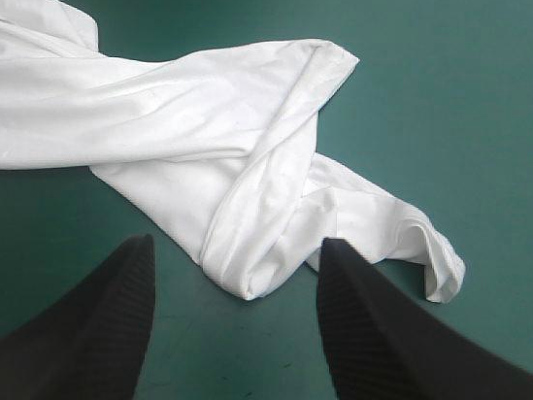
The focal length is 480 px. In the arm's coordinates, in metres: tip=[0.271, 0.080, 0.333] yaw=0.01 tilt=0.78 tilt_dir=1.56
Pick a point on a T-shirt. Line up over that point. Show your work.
T-shirt: pixel (163, 108)
Spot straight below the gripper: (224, 326)
Gap right in the image: about -0.054 m
Gap up in the image: about 0.171 m
Image right, in the arm's axes = (cos(yaw), sin(yaw)) = (cos(0.01), sin(0.01)) = (1.000, 0.010)
Image up, in the arm's axes = (-sin(yaw), cos(yaw)) = (-0.010, 1.000)
Move = gap right * image right + gap up * image up = -0.054 * (1.000, 0.010) + 0.171 * (-0.010, 1.000) = (-0.056, 0.170) m
New position = tip + move = (0.271, 0.080) + (-0.056, 0.170) = (0.215, 0.250) m
Length of the move = sqrt((-0.056)^2 + 0.170^2) = 0.179 m
Lined up already (within 0.02 m)? 0.179 >= 0.02, so no
